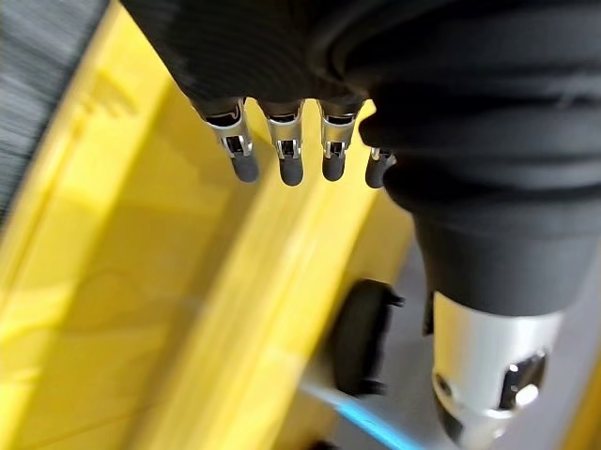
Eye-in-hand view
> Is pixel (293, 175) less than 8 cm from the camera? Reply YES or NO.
NO
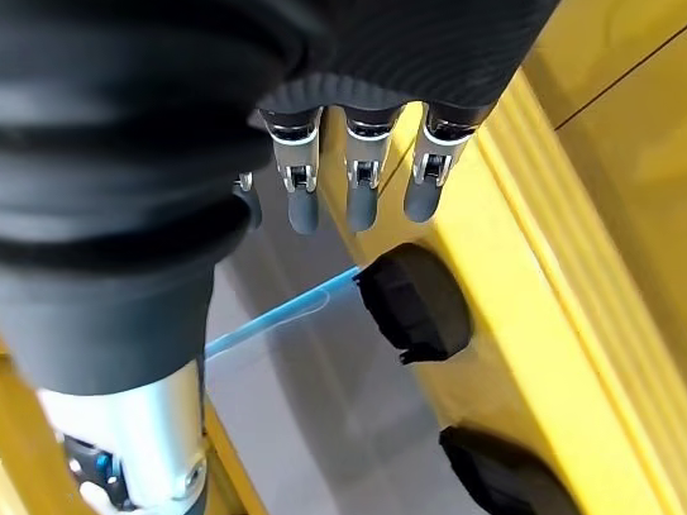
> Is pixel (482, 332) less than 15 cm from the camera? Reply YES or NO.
NO
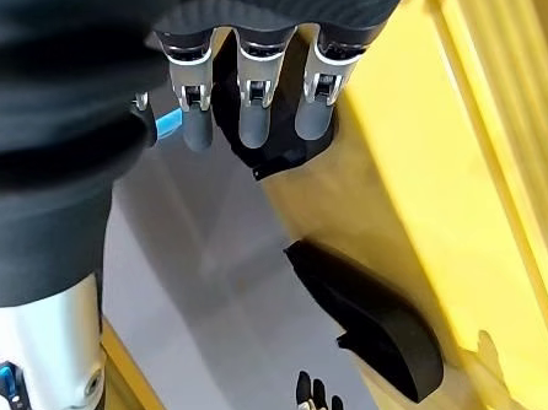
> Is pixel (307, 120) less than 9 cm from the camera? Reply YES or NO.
NO
